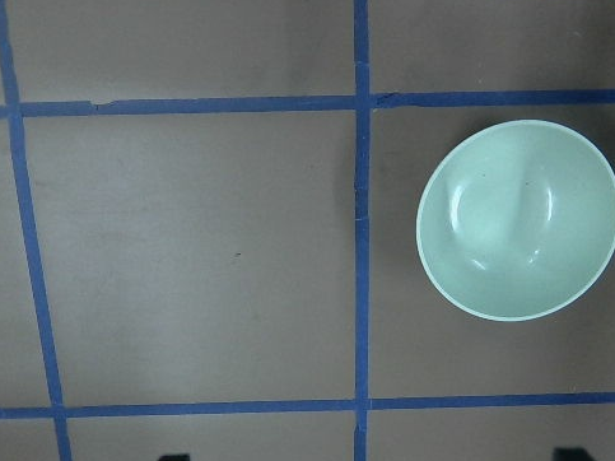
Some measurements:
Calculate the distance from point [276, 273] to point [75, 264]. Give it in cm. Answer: 15.1 centimeters
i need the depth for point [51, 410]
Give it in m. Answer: 0.482 meters
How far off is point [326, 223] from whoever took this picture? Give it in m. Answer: 0.442 meters
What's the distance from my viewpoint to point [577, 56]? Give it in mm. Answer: 412 millimeters
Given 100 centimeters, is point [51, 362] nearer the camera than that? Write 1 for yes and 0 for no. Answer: 1
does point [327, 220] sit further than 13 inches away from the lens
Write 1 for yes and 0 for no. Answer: 1
